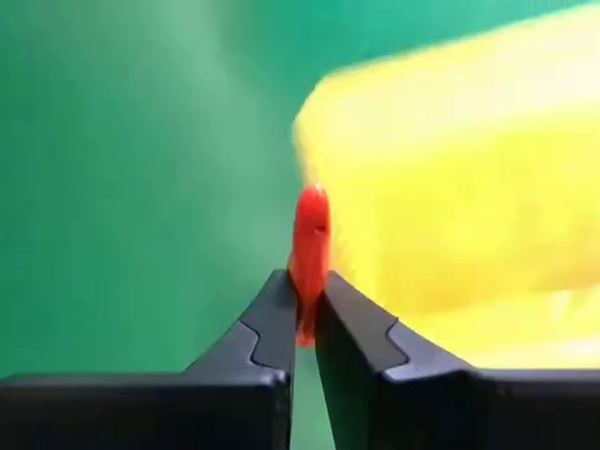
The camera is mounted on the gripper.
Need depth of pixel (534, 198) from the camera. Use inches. 7.7
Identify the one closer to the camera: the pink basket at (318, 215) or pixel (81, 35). Not found
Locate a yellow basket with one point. (475, 188)
